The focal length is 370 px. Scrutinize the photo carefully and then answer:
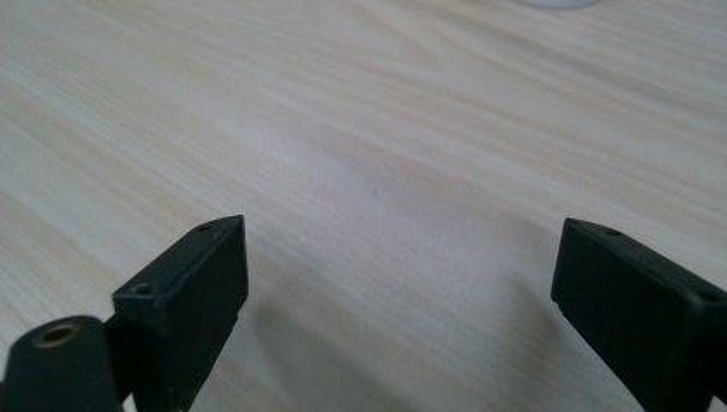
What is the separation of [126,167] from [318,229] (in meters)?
0.07

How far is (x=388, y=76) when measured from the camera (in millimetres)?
149

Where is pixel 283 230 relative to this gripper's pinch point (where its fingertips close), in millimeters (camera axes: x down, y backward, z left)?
(1, -4, 34)

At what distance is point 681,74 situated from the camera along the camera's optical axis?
14.8cm

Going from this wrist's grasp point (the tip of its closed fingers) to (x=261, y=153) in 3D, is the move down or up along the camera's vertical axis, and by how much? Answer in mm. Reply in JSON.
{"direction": "up", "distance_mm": 25}

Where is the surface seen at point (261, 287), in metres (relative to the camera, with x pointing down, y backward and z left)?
(0.024, -0.108, 0.029)

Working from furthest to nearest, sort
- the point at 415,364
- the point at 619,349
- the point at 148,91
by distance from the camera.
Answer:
the point at 148,91
the point at 415,364
the point at 619,349

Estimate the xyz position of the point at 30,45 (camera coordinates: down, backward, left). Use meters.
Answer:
(-0.069, -0.161, 0.144)

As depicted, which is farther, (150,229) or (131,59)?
(131,59)

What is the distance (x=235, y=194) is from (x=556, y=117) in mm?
118

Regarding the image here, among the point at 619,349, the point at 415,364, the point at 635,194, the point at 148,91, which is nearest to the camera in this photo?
the point at 619,349

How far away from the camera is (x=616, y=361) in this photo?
0.07m

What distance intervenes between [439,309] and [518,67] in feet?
0.35

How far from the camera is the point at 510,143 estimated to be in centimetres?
13.2

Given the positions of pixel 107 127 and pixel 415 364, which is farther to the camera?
pixel 107 127

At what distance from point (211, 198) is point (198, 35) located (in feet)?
0.28

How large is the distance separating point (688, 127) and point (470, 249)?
0.10 metres

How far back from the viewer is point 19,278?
0.362 feet

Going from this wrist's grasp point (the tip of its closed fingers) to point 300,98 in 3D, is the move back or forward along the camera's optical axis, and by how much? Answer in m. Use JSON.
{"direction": "forward", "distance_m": 0.031}

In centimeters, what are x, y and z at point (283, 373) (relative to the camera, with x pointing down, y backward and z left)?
(4.4, -9.7, 2.1)

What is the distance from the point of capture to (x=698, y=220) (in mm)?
117

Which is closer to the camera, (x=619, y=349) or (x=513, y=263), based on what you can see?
(x=619, y=349)

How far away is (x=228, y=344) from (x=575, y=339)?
3.70 inches

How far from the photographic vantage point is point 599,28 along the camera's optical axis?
0.533 ft

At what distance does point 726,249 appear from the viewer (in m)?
0.11

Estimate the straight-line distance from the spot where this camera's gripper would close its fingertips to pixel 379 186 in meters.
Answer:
0.02

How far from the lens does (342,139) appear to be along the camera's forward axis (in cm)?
13.3
